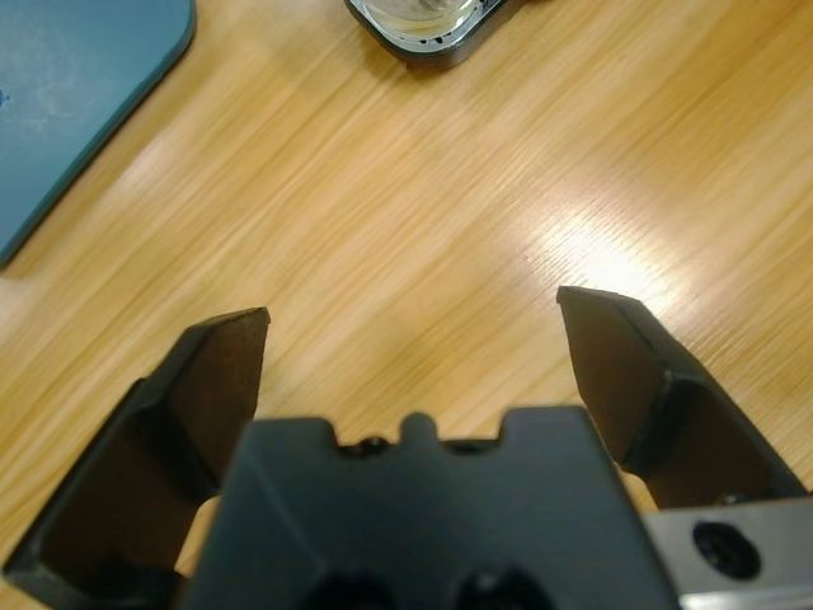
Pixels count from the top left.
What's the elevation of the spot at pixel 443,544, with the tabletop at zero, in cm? 19.0 centimetres
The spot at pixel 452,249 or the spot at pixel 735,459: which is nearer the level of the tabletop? the spot at pixel 452,249
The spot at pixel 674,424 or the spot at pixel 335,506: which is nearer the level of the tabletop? the spot at pixel 674,424
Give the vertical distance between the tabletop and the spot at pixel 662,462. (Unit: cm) 14.8 centimetres
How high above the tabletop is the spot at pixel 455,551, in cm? 19.0 centimetres
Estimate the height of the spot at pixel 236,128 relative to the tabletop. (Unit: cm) 0.0 centimetres
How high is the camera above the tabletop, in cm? 23.1 centimetres
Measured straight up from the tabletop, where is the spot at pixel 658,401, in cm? 15.4 centimetres
